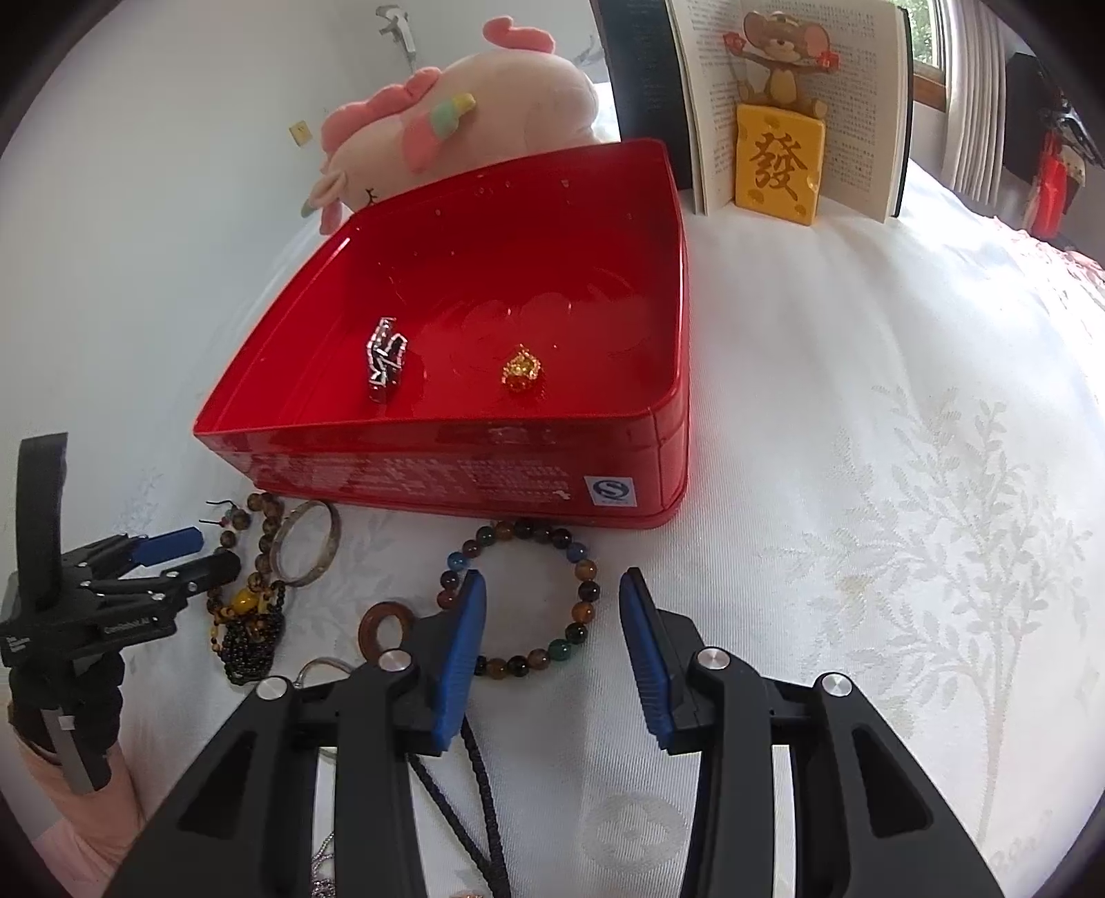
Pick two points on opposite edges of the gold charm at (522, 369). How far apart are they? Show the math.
Physical size ≈ 2.1 cm
Edges: (508, 389), (533, 355)
Size in pixels = √((533 − 508)² + (389 − 355)²) = 42 px
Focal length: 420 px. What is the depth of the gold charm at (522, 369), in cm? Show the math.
Distance = focal length × physical size / size in pixels = 420 × 2.1 / 42 = 21.0 cm
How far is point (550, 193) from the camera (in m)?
0.249
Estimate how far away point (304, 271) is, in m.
0.239
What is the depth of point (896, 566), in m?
0.115
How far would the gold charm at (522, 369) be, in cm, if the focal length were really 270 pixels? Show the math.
Distance = focal length × physical size / size in pixels = 270 × 2.1 / 42 = 13.5 cm
